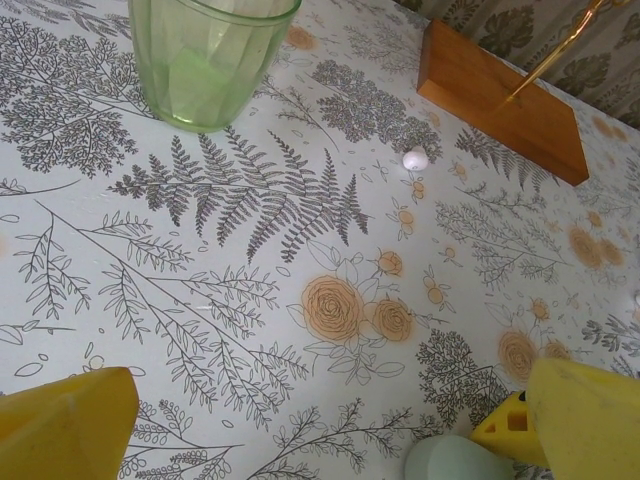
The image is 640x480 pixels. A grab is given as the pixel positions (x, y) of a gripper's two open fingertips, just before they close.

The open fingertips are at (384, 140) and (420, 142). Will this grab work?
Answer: No

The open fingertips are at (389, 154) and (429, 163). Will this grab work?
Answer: Yes

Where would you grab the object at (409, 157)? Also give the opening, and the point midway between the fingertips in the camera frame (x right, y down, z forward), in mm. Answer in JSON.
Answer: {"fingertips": [[406, 136], [422, 185]], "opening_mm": 50, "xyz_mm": [75, -66, 319]}

